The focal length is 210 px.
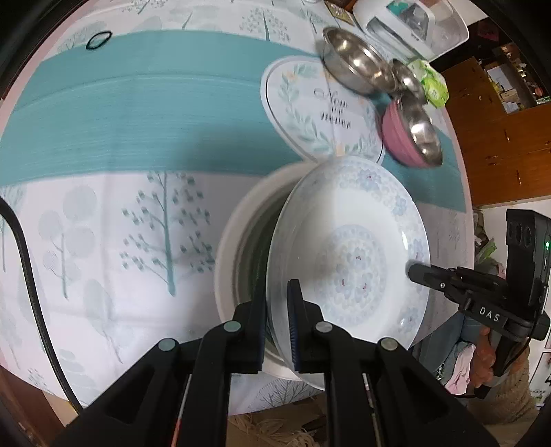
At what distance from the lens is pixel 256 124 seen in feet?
0.642

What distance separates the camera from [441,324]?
32.4 centimetres

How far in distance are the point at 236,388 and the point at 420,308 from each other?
19.6cm

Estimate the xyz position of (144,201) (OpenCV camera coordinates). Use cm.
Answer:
(-11.0, -2.7, 15.4)

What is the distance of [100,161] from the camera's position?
137mm

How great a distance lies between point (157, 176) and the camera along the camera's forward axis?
0.159 meters

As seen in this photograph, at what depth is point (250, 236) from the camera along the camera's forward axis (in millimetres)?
170

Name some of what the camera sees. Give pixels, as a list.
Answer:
- teal band [137, 113]
- black hair tie [99, 35]

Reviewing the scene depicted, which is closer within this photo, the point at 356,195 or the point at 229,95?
the point at 356,195

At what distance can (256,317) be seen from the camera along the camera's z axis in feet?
0.278

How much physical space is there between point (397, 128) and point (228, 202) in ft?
0.756

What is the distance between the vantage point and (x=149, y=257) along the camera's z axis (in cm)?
15.3

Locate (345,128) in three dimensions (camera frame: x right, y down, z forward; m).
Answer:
(0.093, -0.137, 0.241)

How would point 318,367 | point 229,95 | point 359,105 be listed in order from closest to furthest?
point 318,367
point 229,95
point 359,105

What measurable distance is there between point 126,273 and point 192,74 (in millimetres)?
214

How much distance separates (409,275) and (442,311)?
30.7cm

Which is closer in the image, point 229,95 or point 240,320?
point 240,320

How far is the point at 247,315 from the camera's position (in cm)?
8.6
